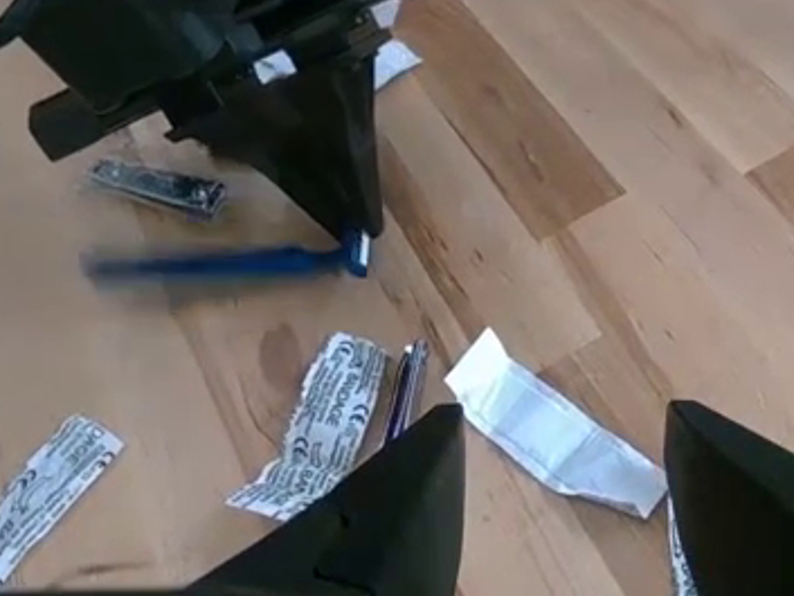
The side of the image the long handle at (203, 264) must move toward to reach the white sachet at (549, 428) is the right.
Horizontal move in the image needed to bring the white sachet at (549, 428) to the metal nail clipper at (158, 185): left.
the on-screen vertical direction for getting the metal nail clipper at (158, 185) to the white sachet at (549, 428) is down
